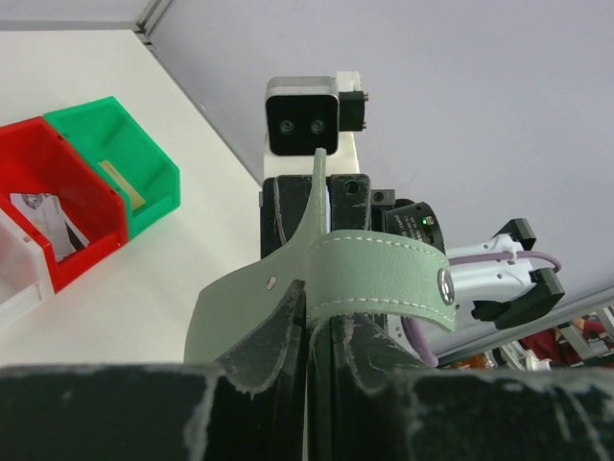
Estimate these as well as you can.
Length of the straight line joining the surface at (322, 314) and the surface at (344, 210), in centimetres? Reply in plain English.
Close to 12.5cm.

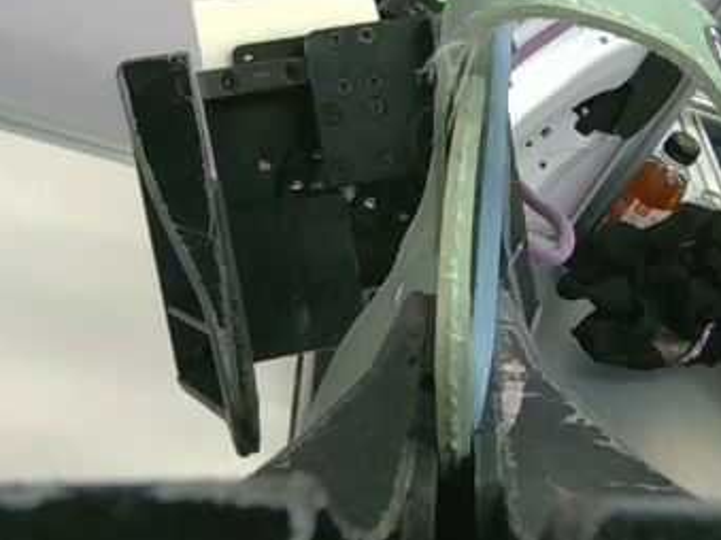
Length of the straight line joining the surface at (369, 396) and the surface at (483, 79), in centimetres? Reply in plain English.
Close to 3.9cm.

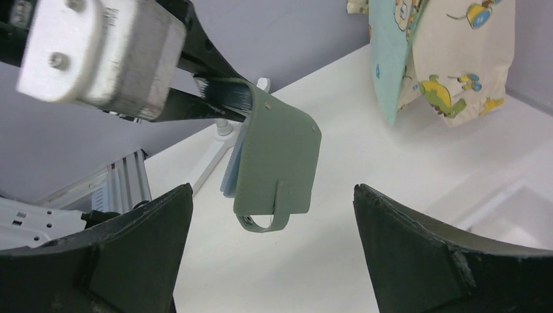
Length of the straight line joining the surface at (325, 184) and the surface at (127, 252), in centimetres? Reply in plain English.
Close to 44.2cm.

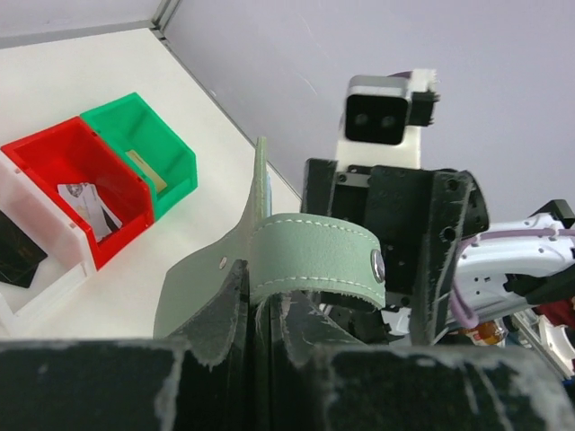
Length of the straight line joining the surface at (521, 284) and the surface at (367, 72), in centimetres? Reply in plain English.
Close to 49.2cm.

